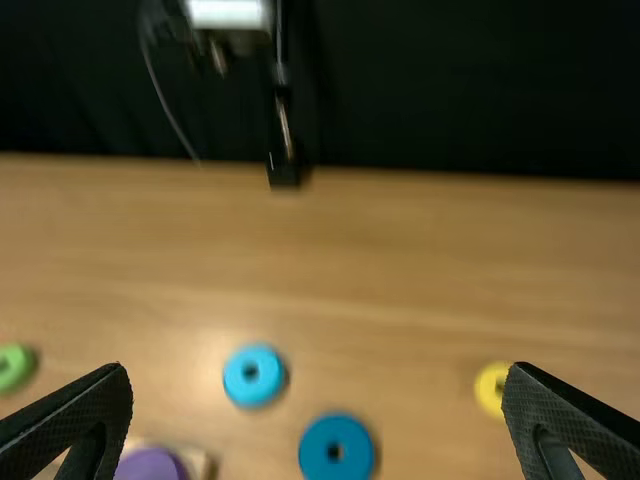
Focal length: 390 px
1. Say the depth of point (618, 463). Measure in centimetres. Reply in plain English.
Looking through the camera, point (618, 463) is about 5.9 cm away.
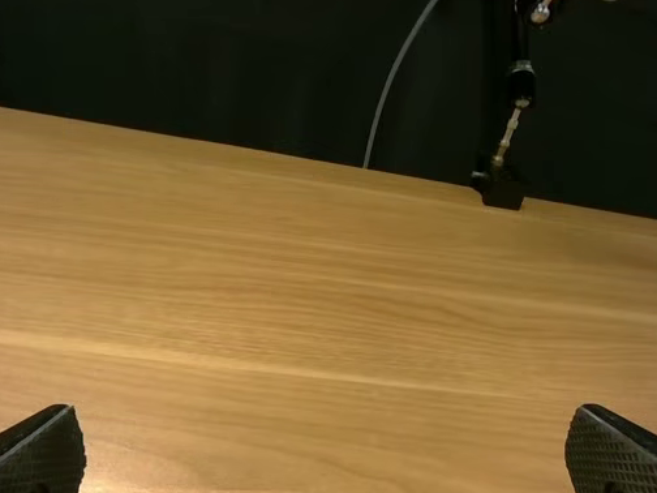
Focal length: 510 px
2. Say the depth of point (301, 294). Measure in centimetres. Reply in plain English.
Looking through the camera, point (301, 294) is about 38.3 cm away.
